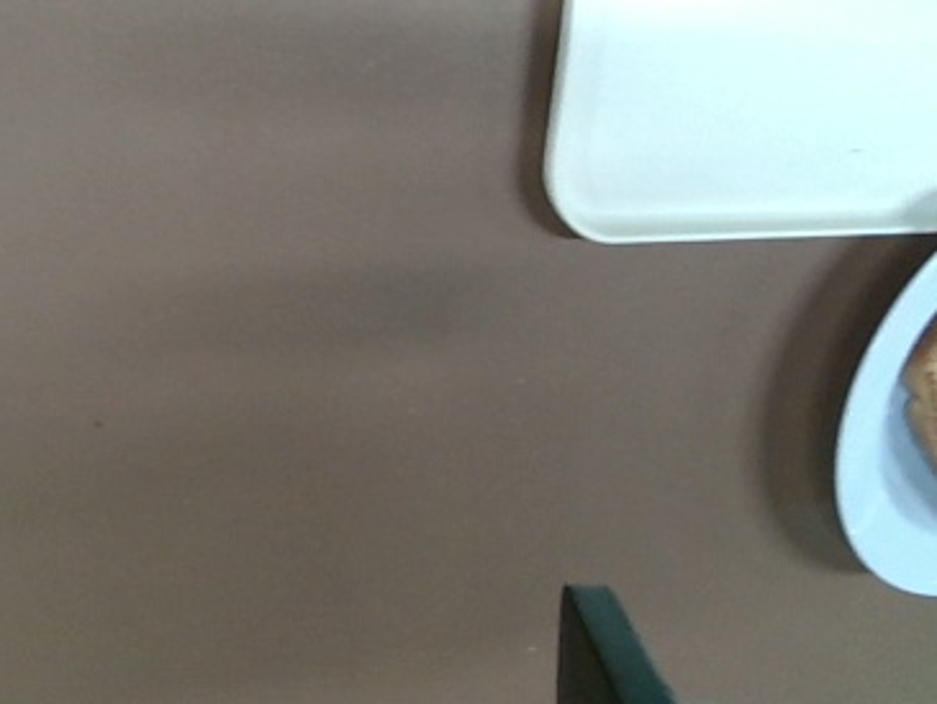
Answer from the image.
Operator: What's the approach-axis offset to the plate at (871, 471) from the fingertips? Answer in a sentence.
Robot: The plate at (871, 471) lies ahead of the gripper tips, along the gripper axis, by 0.297 m.
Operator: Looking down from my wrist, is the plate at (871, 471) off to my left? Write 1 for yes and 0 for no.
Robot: 0
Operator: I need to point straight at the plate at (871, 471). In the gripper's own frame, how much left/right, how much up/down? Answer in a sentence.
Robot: The sideways and vertical offset from the gripper's axis to the plate at (871, 471) is 0.264 m to the right and 0.062 m down.
